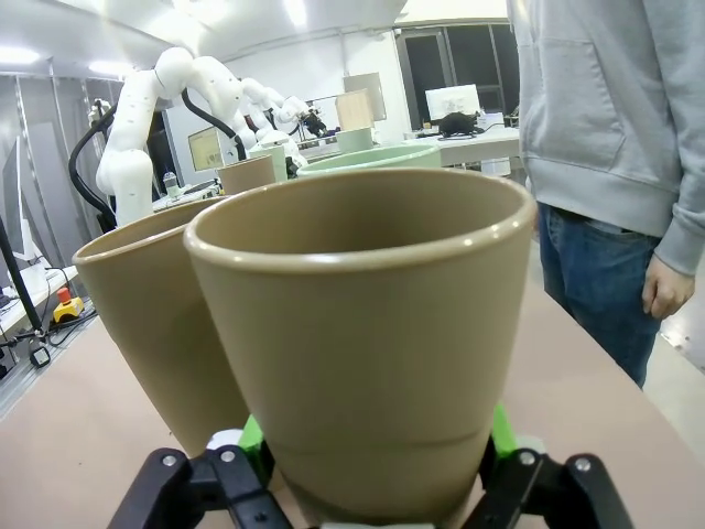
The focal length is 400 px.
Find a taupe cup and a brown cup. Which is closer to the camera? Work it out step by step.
Taupe cup: at (364, 291), depth ≈ 5.7 cm
Brown cup: at (253, 173), depth ≈ 55.1 cm
Comparison: 5.7 < 55.1
Closer: taupe cup
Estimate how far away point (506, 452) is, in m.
0.094
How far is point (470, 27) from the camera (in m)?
5.521
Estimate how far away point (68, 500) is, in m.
0.206
